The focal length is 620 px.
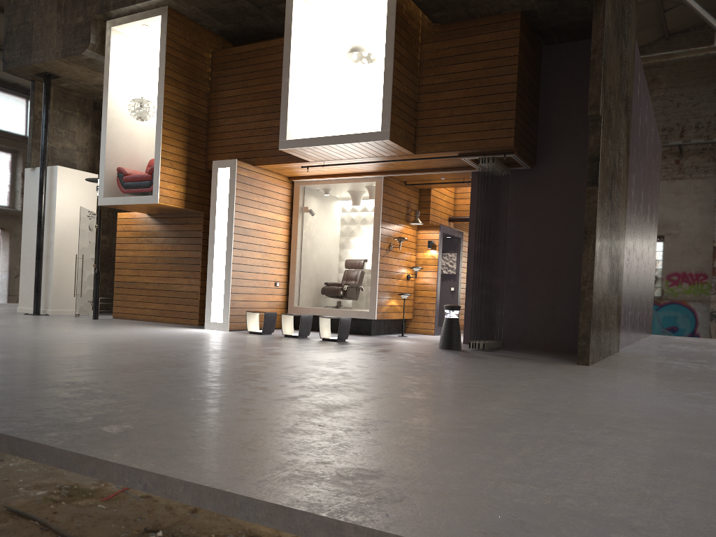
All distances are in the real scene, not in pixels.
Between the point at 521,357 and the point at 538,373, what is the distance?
6.11 ft

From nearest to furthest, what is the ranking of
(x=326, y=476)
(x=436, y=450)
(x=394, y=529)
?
(x=394, y=529) < (x=326, y=476) < (x=436, y=450)

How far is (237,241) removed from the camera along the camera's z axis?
1122 cm

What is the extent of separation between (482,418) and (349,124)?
8.44m

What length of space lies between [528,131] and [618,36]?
5.88 feet

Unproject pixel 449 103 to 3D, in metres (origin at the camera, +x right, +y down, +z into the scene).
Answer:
(1.43, -3.06, 9.64)

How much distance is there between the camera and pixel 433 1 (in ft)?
29.4

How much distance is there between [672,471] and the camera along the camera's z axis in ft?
9.70

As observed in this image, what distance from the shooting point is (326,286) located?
513 inches

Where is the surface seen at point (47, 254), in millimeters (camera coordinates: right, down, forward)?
(-6696, -976, 13343)

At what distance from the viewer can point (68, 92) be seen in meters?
14.2

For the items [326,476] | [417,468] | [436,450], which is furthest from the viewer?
[436,450]

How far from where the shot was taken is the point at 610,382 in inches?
249

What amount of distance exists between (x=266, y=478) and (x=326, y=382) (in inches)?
110

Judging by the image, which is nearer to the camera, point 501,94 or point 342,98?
point 501,94

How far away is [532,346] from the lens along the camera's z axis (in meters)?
10.3

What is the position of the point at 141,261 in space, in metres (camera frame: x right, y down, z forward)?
(-4.50, -0.78, 12.88)

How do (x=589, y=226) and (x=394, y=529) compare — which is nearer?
(x=394, y=529)

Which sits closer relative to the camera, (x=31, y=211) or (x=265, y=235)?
(x=265, y=235)

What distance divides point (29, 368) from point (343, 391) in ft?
8.91

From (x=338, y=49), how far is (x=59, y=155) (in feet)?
23.4

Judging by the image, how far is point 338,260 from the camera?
1397 centimetres

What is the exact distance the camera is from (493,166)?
952 cm
